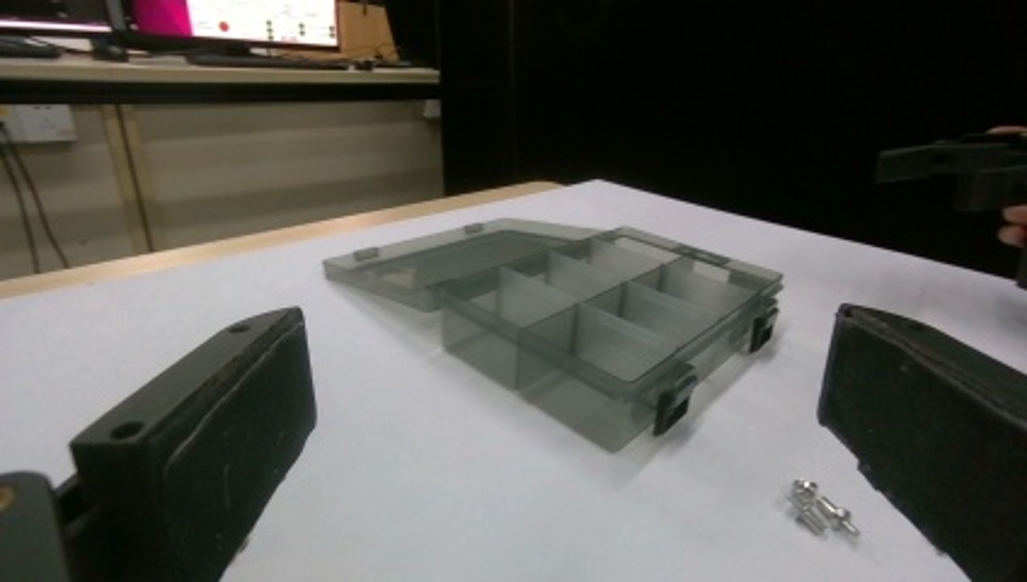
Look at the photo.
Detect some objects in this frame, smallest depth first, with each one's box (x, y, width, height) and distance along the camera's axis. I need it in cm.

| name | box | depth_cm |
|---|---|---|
| silver metal screw | [816, 497, 44, 39] | 21.3 |
| silver metal screw | [790, 480, 38, 56] | 22.4 |
| gray plastic compartment box | [325, 218, 457, 233] | 28.3 |
| white wall socket | [0, 104, 78, 39] | 106.1 |
| white wall socket | [421, 99, 20, 20] | 192.2 |

